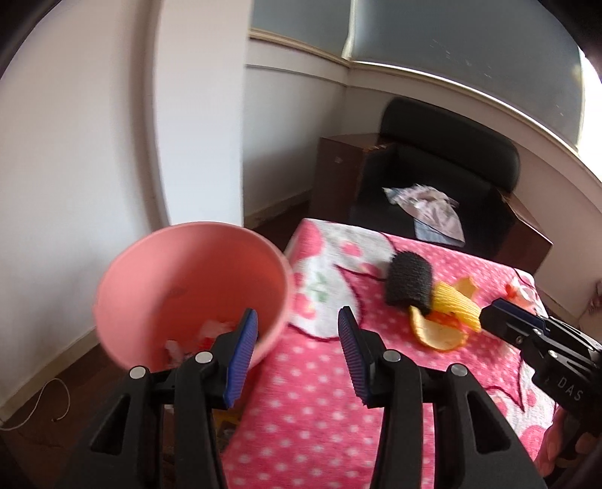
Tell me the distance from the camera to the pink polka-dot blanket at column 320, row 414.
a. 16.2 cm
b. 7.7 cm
a
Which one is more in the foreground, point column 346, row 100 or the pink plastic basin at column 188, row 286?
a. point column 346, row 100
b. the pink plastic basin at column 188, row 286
b
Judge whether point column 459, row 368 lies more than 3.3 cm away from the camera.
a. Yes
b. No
a
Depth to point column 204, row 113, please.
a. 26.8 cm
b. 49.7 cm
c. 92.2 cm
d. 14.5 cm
b
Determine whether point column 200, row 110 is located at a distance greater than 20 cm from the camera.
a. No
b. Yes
b
